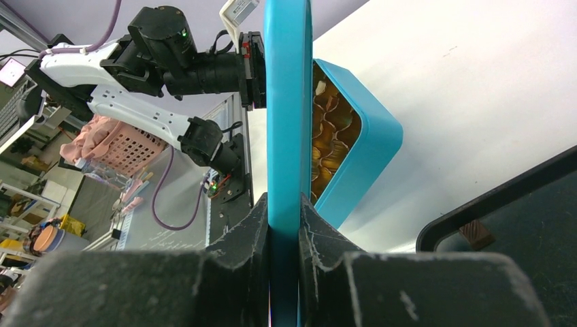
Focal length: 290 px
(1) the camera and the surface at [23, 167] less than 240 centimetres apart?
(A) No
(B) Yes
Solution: A
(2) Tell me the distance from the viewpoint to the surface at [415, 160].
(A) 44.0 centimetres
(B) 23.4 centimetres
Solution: A
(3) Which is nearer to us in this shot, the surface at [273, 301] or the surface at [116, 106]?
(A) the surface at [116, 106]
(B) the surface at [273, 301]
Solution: B
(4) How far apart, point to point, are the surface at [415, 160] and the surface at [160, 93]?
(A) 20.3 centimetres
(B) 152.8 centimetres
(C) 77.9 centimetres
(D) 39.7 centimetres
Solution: D
